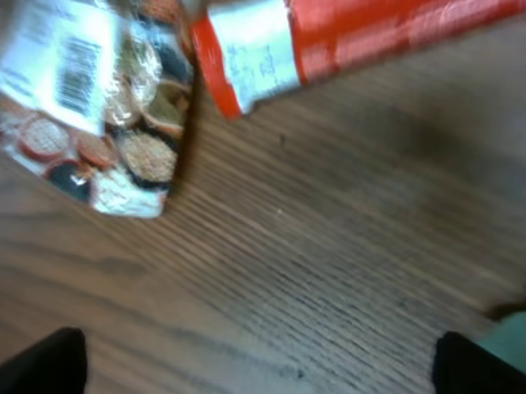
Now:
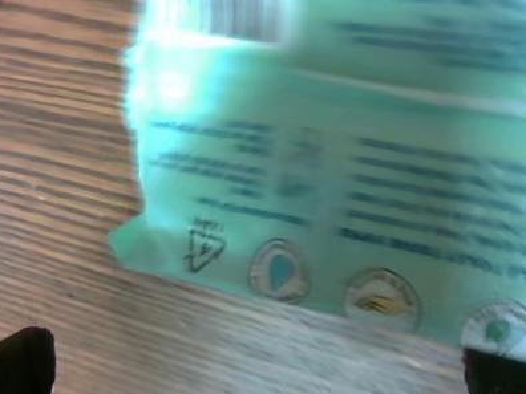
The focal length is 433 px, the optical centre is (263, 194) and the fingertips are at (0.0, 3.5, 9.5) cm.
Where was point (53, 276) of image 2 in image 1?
[391, 283]
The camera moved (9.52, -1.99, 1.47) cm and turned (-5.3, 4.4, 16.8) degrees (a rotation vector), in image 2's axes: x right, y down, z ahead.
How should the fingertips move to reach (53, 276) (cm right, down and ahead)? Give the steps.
In image 1: (391, 283)
Lens distortion: small
Without the rotation = (391, 283) rotated by (5.3, -4.4, -16.8) degrees = (369, 207)
Shift in x = 369 - 53 = 316 px
Pixels from centre = 369 - 263 = 106 px
Depth = (focal length * move right - pixels from centre * move ahead) / shift = (433 * 9.52 - 106 * 1.47) / 316 = (4122.16 - 155.82) / 316 = 3966.34 / 316 = 12.6 cm
Right of the camera = (x - centre x) * depth / focal length = (53 - 263) * 12.6 / 433 = -6.1 cm
Down from the camera = (y - centre y) * depth / focal length = (276 - 194) * 12.6 / 433 = 2.4 cm
From the fingertips = (right, down, depth) - fingertips = (-6.1, 2.4, 12.6) - (0.0, 3.5, 9.5) = (-6.1, -1.1, 3.1) cm
Is that point where the fingertips would close? no
